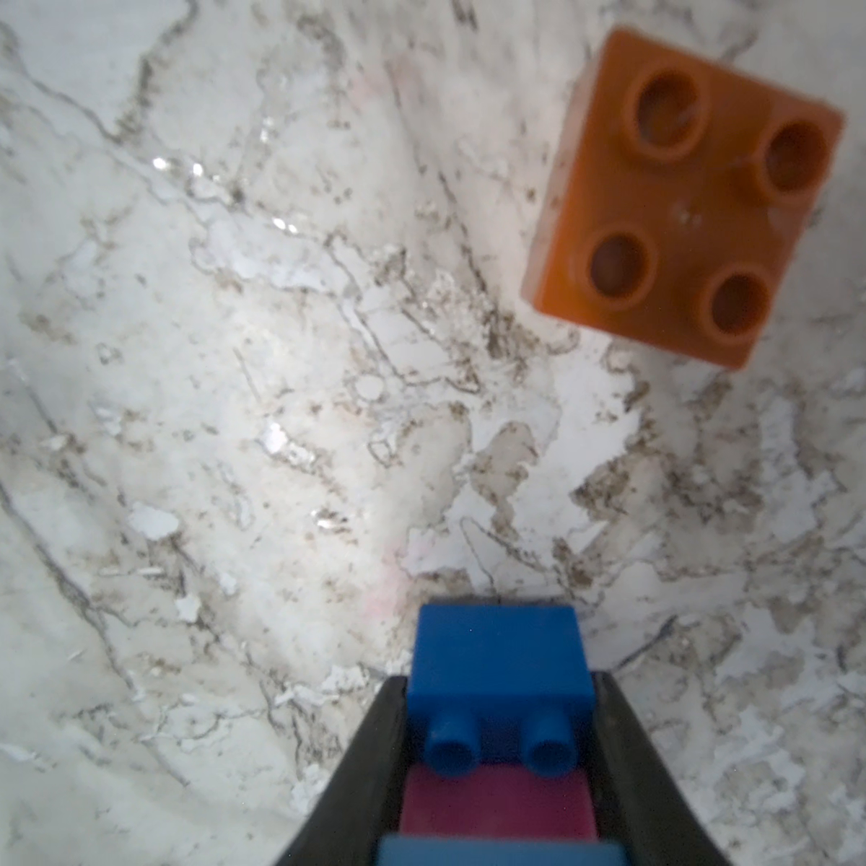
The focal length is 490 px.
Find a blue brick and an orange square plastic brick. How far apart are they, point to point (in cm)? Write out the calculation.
Blue brick: at (499, 698), depth ≈ 8.1 cm
Orange square plastic brick: at (696, 154), depth ≈ 6.0 cm
Offset across the image ≈ 7.7 cm
Depth offset = 8.1 − 6.0 = 2.1 cm
Distance = √(offset across the image² + depth offset²) = √(7.7² + 2.1²) = 8.0 cm
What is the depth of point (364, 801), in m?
0.07
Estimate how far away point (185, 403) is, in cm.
8.6
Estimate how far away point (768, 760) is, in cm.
12.0
